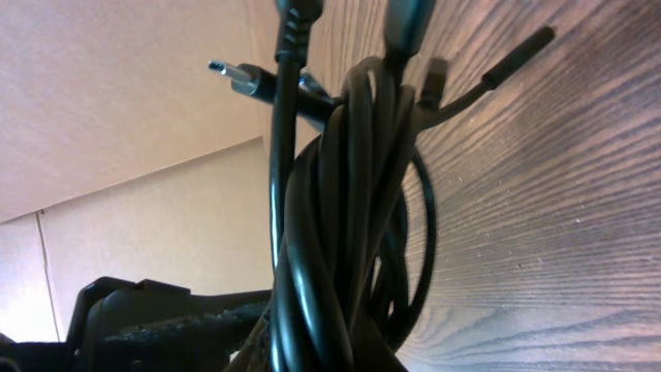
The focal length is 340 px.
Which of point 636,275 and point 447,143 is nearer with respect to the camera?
point 636,275

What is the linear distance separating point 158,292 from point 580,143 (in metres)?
0.190

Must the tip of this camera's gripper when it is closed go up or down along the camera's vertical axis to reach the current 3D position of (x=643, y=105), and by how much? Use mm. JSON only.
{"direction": "up", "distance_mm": 64}

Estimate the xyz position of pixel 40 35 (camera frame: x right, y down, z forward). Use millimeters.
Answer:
(-395, -205, 458)

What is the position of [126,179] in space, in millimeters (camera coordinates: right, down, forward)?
(-547, -15, 907)

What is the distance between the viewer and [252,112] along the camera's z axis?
34.56 inches

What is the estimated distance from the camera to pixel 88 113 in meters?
0.622

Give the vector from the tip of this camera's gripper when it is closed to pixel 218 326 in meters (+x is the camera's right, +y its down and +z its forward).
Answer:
(-0.044, 0.022, 0.040)

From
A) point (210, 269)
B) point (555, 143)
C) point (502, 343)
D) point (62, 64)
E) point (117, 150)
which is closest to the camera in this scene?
point (555, 143)

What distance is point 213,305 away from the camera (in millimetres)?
125

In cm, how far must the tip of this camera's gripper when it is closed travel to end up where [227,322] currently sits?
6.0

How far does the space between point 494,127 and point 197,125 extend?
759 millimetres

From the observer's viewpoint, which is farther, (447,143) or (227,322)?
(447,143)

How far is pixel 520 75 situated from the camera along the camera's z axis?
0.161m

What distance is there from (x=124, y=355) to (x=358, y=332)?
0.111m

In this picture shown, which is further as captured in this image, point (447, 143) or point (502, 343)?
point (502, 343)

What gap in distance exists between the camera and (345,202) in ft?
0.227

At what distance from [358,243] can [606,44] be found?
0.131 metres

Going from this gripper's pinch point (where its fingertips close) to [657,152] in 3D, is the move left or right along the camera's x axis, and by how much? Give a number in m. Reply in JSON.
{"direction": "right", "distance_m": 0.123}

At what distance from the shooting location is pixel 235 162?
100.8 centimetres

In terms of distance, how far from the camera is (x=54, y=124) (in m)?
0.611

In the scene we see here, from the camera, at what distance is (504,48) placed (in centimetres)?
16.3

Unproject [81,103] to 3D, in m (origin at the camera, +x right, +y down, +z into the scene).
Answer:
(-0.441, -0.145, 0.594)

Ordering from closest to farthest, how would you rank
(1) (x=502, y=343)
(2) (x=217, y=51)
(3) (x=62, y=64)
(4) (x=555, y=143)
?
1. (4) (x=555, y=143)
2. (1) (x=502, y=343)
3. (3) (x=62, y=64)
4. (2) (x=217, y=51)

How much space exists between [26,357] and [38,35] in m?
0.514

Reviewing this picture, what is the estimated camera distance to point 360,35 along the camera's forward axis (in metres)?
0.275

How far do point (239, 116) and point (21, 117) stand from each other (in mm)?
424
